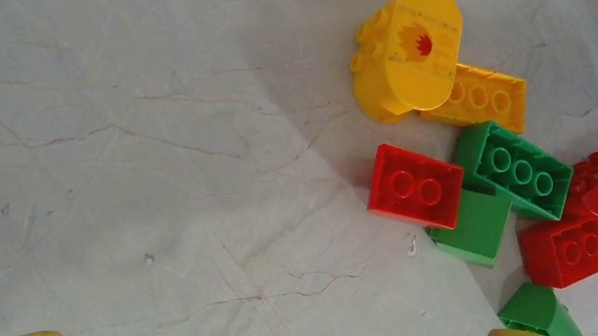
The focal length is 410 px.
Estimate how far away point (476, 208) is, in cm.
21.0
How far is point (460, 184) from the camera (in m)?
0.204
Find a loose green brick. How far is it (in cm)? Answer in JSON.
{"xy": [508, 166], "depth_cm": 21.6}
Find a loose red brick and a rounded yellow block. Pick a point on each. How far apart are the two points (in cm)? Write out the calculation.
Loose red brick: at (415, 185), depth ≈ 20.2 cm
Rounded yellow block: at (409, 50), depth ≈ 19.1 cm
Gap across the image ≈ 6.2 cm
Depth gap = 20.2 - 19.1 = 1.1 cm
Straight-line distance = √(gap across the image² + depth gap²) = √(6.2² + 1.1²) = 6.3 cm
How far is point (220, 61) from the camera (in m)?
0.196
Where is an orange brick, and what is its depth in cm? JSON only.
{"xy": [478, 97], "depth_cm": 23.0}
